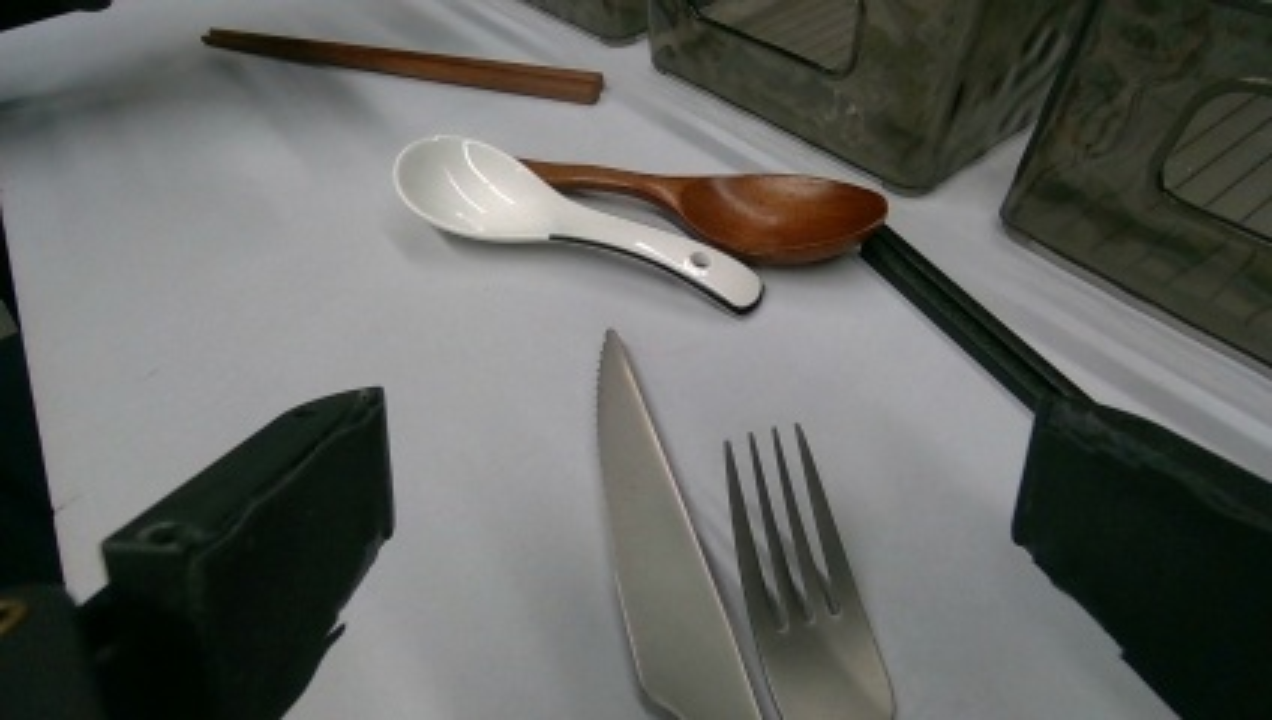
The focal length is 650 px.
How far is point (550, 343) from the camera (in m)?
0.194
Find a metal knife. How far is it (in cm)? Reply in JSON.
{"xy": [691, 670], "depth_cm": 12.9}
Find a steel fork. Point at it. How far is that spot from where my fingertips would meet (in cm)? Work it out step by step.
Where the fingertips would meet: pixel (687, 398), depth ≈ 11.2 cm
Steel fork: pixel (811, 625), depth ≈ 13.4 cm
Ahead = object depth − fingertip depth = 13.4 − 11.2 = 2.2 cm
Right of the fingertips ≈ 2.7 cm
Down from the fingertips ≈ 4.8 cm
Total distance = √(ahead² + right² + down²) = √(2.2² + 2.7² + 4.8²) = 5.9 cm
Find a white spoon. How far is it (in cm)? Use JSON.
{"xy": [469, 187], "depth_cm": 23.0}
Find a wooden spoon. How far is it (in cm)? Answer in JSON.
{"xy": [775, 217], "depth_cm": 20.2}
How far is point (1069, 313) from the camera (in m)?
0.183
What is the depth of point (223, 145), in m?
0.293
